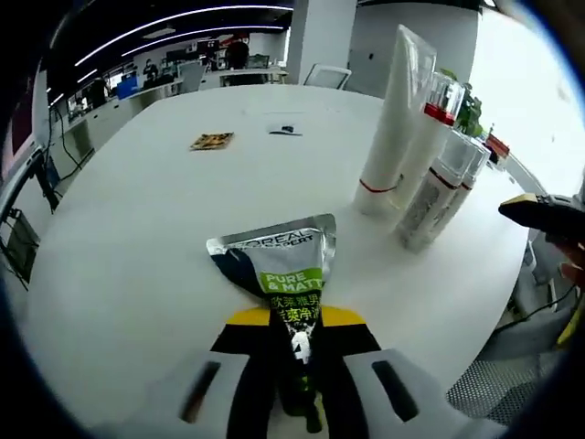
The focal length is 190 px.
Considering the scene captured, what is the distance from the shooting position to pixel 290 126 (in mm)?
357

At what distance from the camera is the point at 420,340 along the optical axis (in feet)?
0.36

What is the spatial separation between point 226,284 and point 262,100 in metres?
0.59

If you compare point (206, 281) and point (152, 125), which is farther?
point (152, 125)

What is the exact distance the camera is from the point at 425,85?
108 millimetres

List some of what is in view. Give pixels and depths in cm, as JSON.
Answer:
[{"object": "small brown packet", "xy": [211, 141], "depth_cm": 29.5}, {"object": "red-collared pump bottle", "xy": [430, 128], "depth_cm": 14.0}, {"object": "silver-and-green sachet", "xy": [285, 274], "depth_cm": 11.2}, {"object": "white counter", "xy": [137, 219], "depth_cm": 16.2}, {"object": "tall white tube", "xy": [395, 118], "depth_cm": 12.6}]

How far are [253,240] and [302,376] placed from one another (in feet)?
0.32

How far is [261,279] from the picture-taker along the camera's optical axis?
0.11 m

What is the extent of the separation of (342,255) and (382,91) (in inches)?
128.59

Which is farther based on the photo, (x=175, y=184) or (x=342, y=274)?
(x=175, y=184)

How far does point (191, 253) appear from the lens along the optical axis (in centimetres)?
14.8

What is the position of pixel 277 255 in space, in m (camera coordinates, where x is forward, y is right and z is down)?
(0.123, -0.013, 0.023)

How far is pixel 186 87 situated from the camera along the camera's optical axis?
1.37m

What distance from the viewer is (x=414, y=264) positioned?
0.16 meters

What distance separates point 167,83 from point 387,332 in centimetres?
265.6

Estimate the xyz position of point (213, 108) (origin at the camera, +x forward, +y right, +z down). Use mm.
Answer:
(455, -241, -319)

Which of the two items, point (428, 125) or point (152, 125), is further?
point (152, 125)

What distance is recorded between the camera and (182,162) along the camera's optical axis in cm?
24.5
